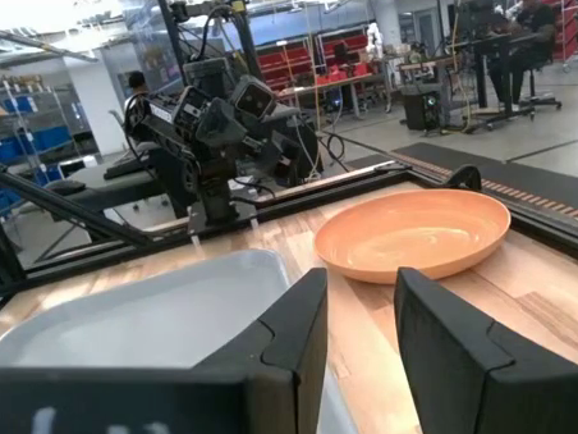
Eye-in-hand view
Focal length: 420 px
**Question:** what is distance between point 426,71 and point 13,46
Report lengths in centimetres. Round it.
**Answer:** Close to 466 cm.

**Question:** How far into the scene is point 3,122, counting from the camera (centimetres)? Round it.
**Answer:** Approximately 454 cm.

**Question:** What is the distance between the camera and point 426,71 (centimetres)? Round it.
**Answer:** Estimated at 506 cm.

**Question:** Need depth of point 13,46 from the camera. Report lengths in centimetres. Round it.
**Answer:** That's 458 cm.

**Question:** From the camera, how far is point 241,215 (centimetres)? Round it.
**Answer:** Depth: 77 cm.

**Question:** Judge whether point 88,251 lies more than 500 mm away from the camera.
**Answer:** Yes.

